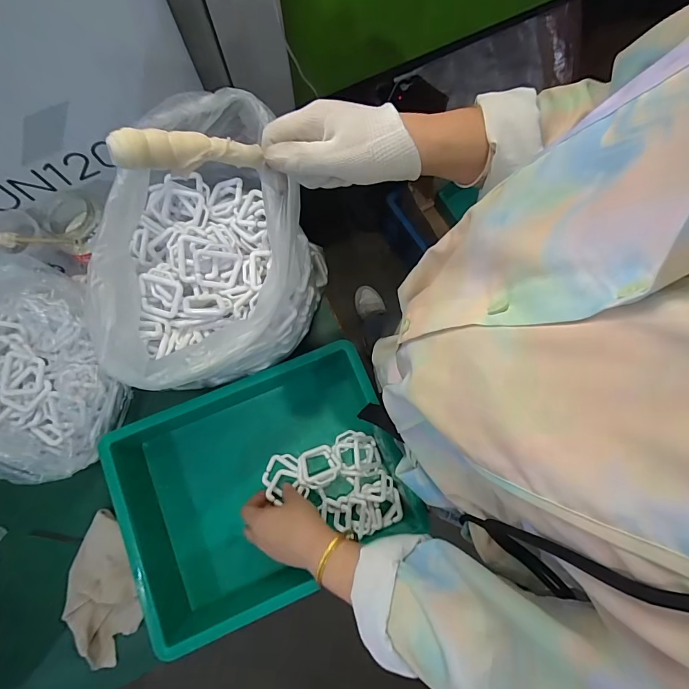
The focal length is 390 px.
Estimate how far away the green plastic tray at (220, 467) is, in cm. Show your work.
Edges: (128, 556), (398, 446)
Real size: about 38.3 cm
Size in pixels = sqrt((398 - 128)^2 + (556 - 446)^2) = 292 px
Distance = focal length * real size / size in pixels = 390 * 38.3 / 292 = 51.2 cm
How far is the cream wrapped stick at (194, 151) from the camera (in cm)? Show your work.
Edges: (106, 146), (264, 161)
Real size: about 11.1 cm
Size in pixels = sqrt((264 - 106)^2 + (161 - 146)^2) = 159 px
Distance = focal length * real size / size in pixels = 390 * 11.1 / 159 = 27.2 cm
